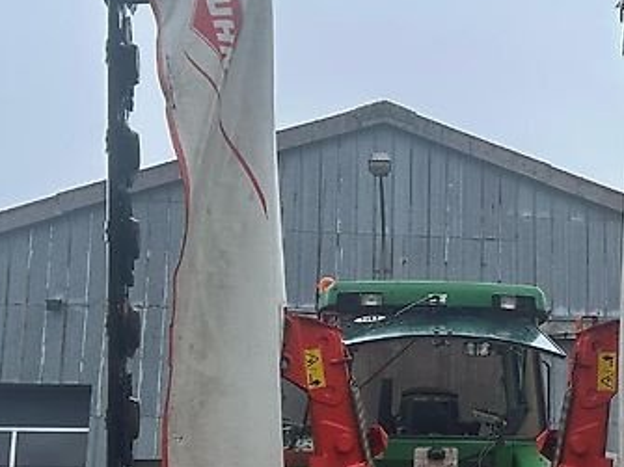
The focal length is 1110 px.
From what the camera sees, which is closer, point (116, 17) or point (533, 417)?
point (116, 17)

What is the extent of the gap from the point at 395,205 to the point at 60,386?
585 centimetres

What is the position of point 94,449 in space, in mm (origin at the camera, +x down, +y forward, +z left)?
(3239, 17054, 3216)

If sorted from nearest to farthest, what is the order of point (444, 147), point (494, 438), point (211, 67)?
1. point (211, 67)
2. point (494, 438)
3. point (444, 147)

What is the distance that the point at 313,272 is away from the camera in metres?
17.6

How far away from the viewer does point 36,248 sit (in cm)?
1795

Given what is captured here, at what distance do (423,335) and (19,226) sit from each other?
13020 millimetres

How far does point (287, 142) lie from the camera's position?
18.2 meters

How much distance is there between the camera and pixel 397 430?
20.0 feet

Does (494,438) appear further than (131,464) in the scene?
Yes

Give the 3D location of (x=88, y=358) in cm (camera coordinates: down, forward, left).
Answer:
(192, 1754, 336)

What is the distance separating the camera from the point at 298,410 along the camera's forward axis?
6236 millimetres

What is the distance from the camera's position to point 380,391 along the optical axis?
617cm

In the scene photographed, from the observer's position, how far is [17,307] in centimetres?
1771

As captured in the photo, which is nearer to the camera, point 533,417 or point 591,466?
point 591,466

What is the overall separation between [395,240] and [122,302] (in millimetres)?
13674

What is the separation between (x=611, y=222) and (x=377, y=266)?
3.94 meters

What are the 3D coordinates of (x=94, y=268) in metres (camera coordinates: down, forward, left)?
(0.57, 17.88, 3.32)

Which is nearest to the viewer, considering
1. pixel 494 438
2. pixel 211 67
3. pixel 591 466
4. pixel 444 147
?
pixel 211 67

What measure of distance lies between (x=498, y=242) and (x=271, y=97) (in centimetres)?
1403

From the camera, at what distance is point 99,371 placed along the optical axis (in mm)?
17503

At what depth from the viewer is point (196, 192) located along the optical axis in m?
3.83

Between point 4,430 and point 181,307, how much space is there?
14.7 m
